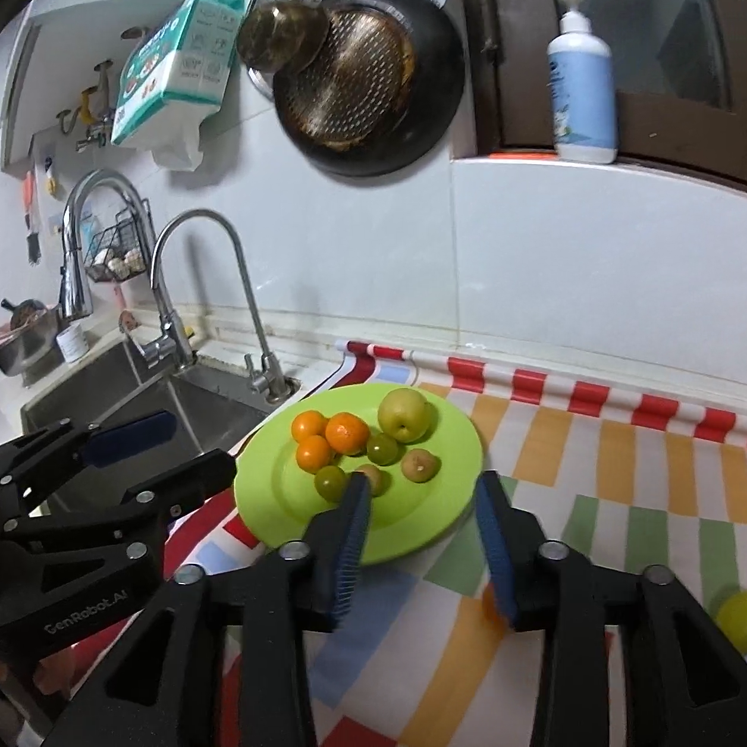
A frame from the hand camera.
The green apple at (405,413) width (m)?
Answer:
~0.047 meters
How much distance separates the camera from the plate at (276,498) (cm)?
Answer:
~28.0 centimeters
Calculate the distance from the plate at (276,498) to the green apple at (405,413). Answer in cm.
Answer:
~13.5 centimeters
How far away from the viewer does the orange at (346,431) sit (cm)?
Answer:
~31.1 centimeters
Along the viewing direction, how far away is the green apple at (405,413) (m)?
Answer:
~0.319 meters
